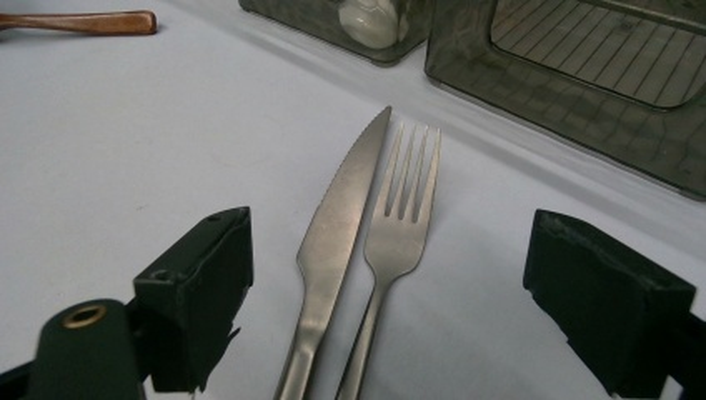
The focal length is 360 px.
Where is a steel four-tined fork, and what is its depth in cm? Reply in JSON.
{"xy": [395, 240], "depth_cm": 14.7}
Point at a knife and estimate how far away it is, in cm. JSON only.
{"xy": [330, 239], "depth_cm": 14.8}
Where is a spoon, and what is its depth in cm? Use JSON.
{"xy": [134, 22], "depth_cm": 26.3}
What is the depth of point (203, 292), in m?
0.065
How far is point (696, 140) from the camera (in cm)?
13.9
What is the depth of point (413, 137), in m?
0.184
